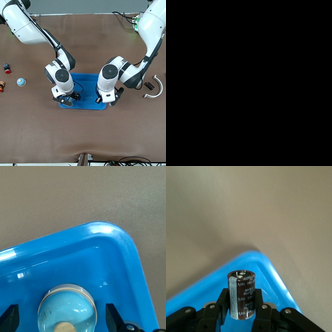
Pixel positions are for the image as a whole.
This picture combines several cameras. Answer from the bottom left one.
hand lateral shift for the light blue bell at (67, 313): right: 7 mm
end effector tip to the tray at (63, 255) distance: 56 mm
